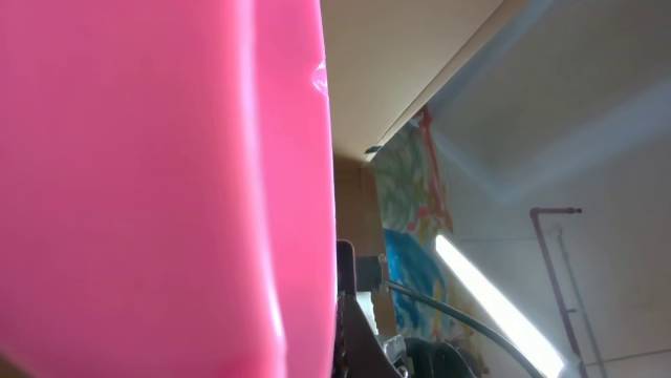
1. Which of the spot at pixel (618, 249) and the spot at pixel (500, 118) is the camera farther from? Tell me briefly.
Looks like the spot at pixel (500, 118).
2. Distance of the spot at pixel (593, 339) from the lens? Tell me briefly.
8.5 feet, roughly.
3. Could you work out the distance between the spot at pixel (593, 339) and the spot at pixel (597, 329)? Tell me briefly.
0.3 feet
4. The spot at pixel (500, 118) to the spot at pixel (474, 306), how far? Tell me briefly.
Roughly 5.4 feet.
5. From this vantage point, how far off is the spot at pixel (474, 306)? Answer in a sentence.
The depth is 9.3 feet.
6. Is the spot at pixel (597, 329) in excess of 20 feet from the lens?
no
